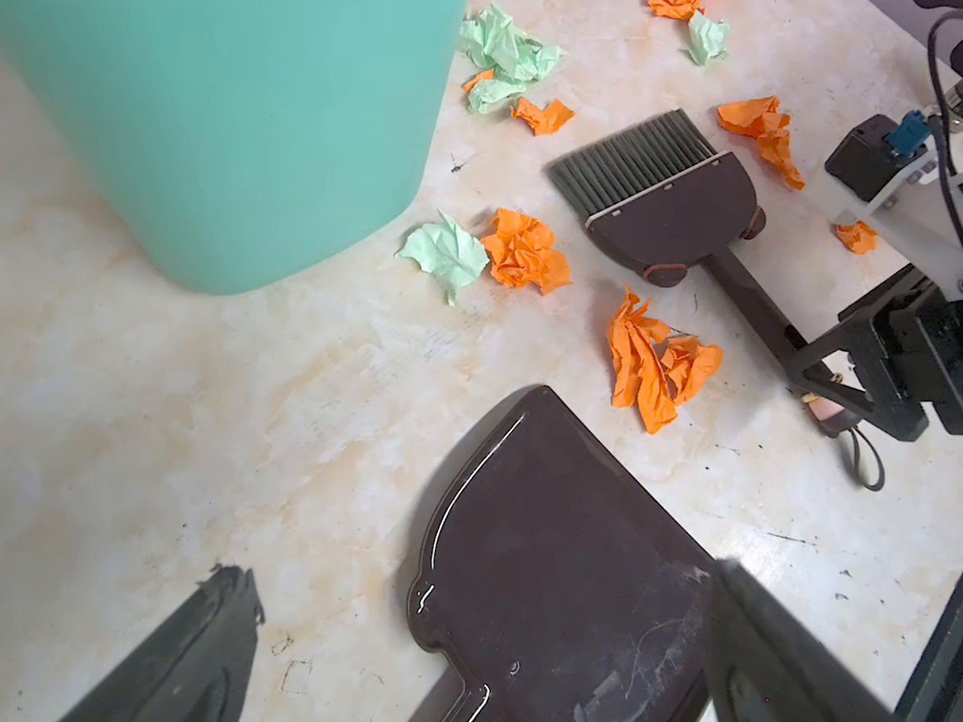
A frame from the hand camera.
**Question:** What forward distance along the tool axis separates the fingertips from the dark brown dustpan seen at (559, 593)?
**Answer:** 0.133 metres

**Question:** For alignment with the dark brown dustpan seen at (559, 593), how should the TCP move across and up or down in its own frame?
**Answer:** 0.050 metres to the right and 0.182 metres down

